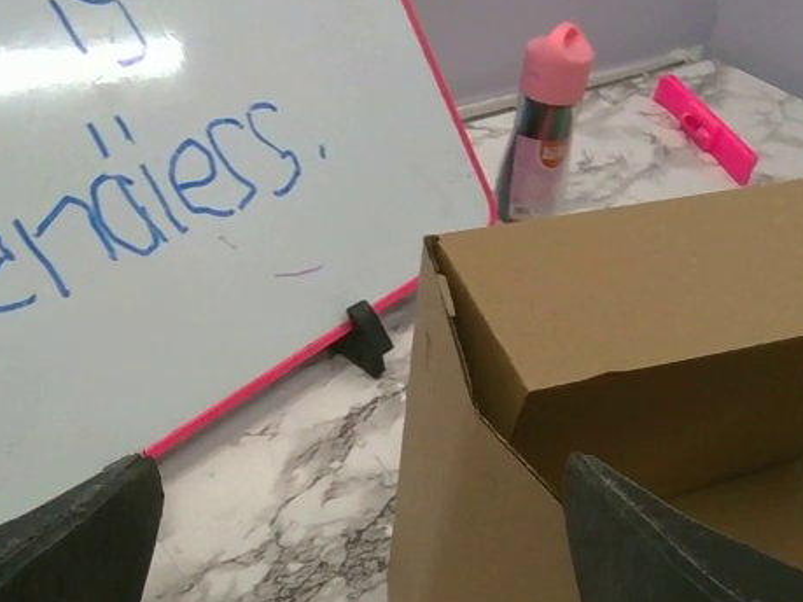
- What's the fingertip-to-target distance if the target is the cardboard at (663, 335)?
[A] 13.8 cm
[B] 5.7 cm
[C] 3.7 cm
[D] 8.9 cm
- [D] 8.9 cm
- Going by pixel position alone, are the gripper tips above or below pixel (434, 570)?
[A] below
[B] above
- [B] above
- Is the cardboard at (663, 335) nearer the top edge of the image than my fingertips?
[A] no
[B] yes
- [B] yes
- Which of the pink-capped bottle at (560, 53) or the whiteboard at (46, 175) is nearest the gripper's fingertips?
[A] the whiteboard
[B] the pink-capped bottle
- [A] the whiteboard
